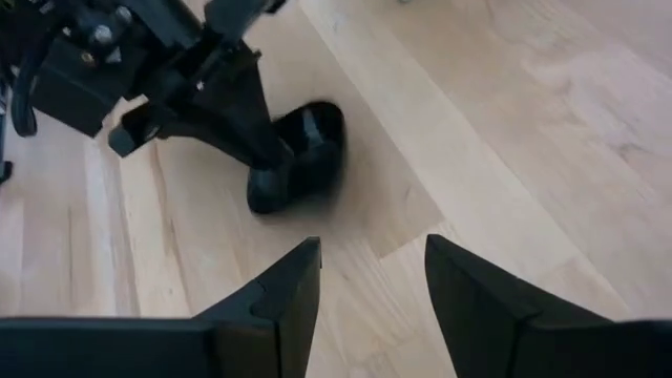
sensor-to-spot at x=104, y=188 distance: 33.7 centimeters
sensor-to-spot at x=566, y=242 distance: 17.5 centimeters
sensor-to-spot at x=422, y=97 distance: 23.7 centimeters
sensor-to-spot at x=449, y=87 distance: 23.2 centimeters
sensor-to-spot at x=437, y=138 distance: 22.3 centimeters
